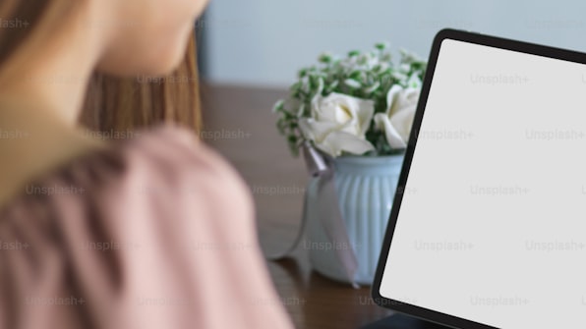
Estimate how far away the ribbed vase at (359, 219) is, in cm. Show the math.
Opposite edges: (365, 156), (334, 280)
Actual span ≈ 10.7 cm
Span in the image = √((365 - 334)² + (280 - 156)²) = 128 px
Focal length ≈ 2020 px
Distance from the camera = focal length · actual span / span in the image = 2020 · 10.7 / 128 = 168.9 cm
